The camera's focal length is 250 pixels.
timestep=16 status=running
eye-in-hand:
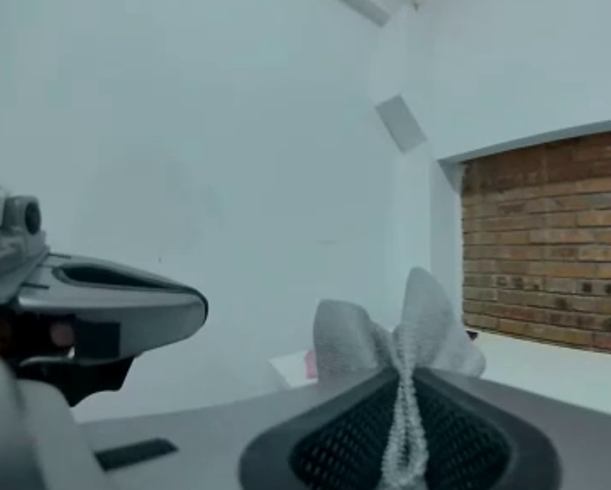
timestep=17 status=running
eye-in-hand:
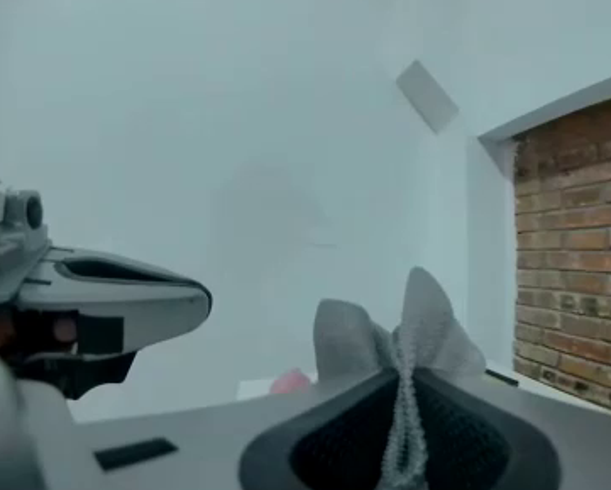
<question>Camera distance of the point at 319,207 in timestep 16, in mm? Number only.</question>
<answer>872</answer>
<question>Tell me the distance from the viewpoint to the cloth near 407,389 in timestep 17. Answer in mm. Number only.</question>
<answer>89</answer>
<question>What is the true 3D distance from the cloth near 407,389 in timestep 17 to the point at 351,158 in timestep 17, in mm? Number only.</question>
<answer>729</answer>
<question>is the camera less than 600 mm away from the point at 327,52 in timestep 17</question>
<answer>no</answer>
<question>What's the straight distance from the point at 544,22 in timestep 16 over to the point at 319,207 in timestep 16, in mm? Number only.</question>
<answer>1074</answer>
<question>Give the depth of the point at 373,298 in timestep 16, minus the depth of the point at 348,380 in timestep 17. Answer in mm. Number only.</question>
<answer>856</answer>
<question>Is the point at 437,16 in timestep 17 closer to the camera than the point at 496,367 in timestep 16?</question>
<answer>no</answer>
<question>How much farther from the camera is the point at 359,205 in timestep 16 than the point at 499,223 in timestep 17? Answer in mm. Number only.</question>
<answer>304</answer>
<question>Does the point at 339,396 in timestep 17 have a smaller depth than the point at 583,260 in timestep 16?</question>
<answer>yes</answer>
